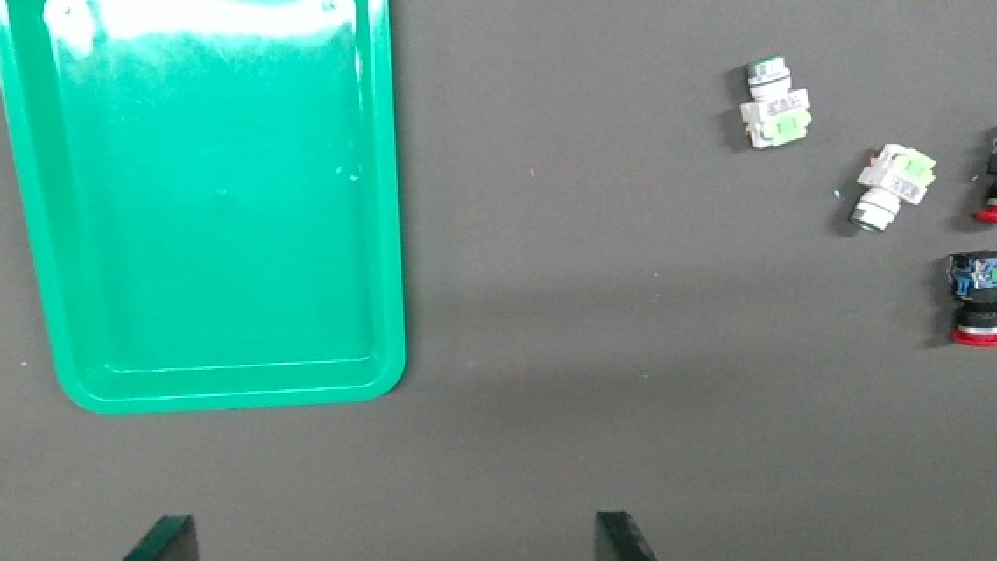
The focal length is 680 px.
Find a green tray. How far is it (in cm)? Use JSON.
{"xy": [209, 170], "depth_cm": 51.2}
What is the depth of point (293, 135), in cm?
50.9
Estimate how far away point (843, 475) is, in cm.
61.9
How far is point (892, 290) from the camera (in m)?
0.573
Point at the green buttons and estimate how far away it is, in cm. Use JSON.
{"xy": [775, 106], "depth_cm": 51.0}
